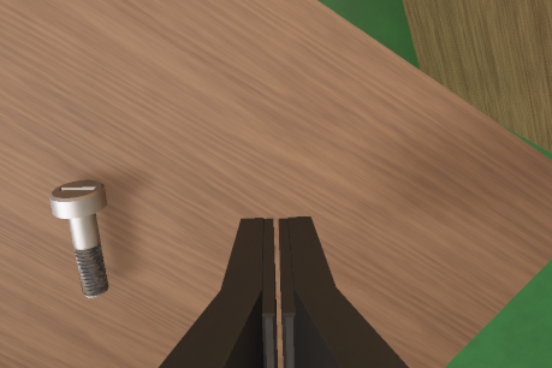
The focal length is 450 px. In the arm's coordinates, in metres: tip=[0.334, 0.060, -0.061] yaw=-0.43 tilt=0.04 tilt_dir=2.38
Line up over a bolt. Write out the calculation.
Bolt: pixel (84, 230)
Spot straight below the gripper: (279, 199)
Offset right in the picture ≈ -0.057 m
Offset up in the picture ≈ -0.004 m
Picture right, in the arm's axes = (cos(yaw), sin(yaw)) = (cos(-0.43), sin(-0.43)) = (0.909, -0.417)
Picture up, in the arm's axes = (-sin(yaw), cos(yaw)) = (0.417, 0.909)
Move = offset right × picture right + offset up × picture up = -0.057 × (0.909, -0.417) + (-0.004) × (0.417, 0.909) = (-0.053, 0.020) m
New position = tip + move = (0.334, 0.060) + (-0.053, 0.020) = (0.281, 0.080) m
Length of the move = √((-0.053)² + 0.020²) = 0.057 m
Lined up already (within 0.02 m)? 0.057 ≥ 0.02, so no
